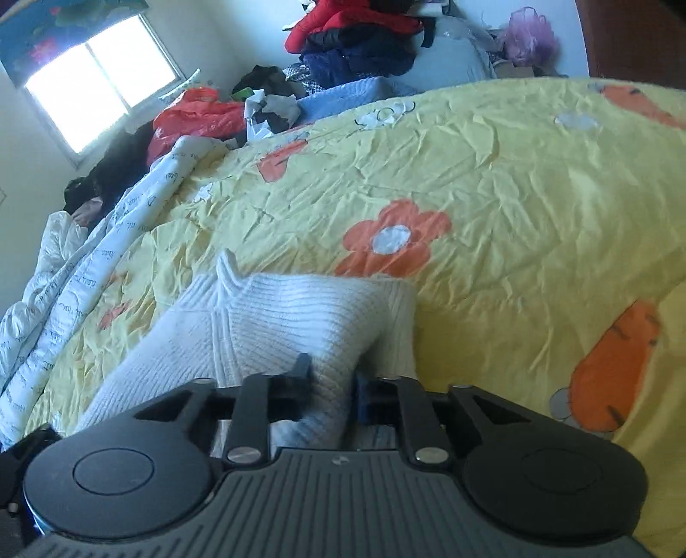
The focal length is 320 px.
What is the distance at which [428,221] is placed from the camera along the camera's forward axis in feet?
0.832

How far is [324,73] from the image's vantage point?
1245 mm

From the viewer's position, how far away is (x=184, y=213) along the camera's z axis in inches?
20.18

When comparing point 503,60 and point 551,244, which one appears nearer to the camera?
point 551,244

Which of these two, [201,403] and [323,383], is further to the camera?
[323,383]

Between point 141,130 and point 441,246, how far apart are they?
114.1 centimetres

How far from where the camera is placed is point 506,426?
66mm

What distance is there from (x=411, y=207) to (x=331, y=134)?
0.286 metres

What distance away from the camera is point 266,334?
0.517ft

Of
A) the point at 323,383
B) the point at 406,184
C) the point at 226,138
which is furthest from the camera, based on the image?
the point at 226,138

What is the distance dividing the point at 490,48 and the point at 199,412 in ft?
6.047

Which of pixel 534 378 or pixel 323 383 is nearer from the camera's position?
pixel 323 383

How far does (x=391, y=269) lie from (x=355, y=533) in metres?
0.207

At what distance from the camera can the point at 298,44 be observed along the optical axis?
1.344 m

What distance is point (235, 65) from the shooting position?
7.214 feet

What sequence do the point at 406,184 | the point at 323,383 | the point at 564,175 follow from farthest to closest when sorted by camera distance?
the point at 406,184, the point at 564,175, the point at 323,383

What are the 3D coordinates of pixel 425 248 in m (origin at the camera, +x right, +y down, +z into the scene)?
(0.065, -0.029, 0.235)

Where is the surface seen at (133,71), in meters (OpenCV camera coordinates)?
(-1.506, -1.581, 1.564)

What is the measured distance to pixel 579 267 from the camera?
16.3cm

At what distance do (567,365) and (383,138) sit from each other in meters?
0.350

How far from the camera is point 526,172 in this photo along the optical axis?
0.784 feet

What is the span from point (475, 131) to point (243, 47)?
2752 mm

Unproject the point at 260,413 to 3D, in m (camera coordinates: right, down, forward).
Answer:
(-0.020, 0.032, 0.075)
